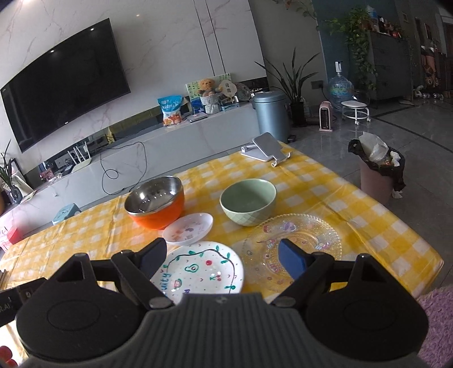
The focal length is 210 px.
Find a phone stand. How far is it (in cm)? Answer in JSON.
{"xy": [266, 149], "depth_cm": 52.6}
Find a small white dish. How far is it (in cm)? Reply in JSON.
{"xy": [188, 228], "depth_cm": 38.7}
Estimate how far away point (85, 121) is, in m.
1.443
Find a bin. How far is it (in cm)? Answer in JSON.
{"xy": [379, 173], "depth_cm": 67.0}
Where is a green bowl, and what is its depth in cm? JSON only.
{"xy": [248, 202], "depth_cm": 39.1}
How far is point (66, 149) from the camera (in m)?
1.480
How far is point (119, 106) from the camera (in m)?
1.486
